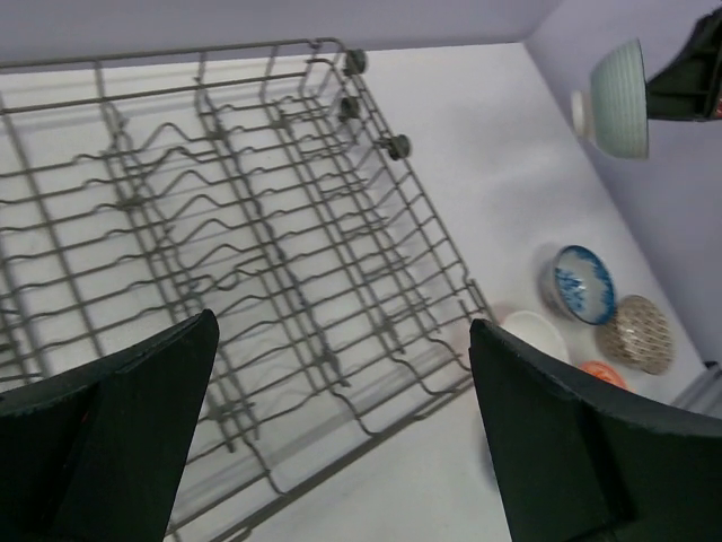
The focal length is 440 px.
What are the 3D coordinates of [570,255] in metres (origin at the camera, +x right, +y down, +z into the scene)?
(0.316, -0.027, 0.660)

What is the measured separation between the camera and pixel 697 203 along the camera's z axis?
0.73 meters

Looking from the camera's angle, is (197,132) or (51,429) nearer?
(51,429)

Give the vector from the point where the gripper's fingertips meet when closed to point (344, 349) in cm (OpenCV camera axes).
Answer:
(-1.1, 6.8, 35.1)

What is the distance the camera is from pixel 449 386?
0.55 meters

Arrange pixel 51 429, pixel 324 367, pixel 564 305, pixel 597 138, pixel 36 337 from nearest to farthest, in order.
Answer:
pixel 51 429 → pixel 36 337 → pixel 597 138 → pixel 324 367 → pixel 564 305

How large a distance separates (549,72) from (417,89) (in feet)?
1.15

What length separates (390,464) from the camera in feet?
1.58

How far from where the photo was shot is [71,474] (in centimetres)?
7.6

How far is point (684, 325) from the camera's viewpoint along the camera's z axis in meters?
0.81

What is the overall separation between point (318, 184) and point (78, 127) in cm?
26.7

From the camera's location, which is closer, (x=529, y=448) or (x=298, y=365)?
(x=529, y=448)

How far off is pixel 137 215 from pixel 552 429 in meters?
0.47

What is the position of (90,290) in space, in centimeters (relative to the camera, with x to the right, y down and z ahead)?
(-25.6, 1.6, 41.7)

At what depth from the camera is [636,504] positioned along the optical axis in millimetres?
61

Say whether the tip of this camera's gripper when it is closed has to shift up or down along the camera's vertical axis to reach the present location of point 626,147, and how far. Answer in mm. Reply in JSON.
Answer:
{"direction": "up", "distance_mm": 135}

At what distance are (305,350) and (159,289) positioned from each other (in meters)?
0.16

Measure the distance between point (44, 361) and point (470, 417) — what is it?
1.494 feet

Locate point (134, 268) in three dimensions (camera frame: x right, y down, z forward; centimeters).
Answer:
(-22.5, -0.6, 44.0)

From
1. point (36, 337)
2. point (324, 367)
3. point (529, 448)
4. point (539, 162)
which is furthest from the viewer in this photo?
point (539, 162)

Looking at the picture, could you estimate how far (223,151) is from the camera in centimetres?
52.3

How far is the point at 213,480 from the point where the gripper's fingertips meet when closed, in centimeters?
33.7

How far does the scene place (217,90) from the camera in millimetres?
544

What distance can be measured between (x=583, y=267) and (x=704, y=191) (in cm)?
26.7

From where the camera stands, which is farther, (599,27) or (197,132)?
(599,27)

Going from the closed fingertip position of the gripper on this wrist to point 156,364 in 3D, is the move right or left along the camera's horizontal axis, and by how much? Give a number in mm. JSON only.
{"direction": "left", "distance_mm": 43}

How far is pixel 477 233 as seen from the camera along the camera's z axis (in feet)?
2.13
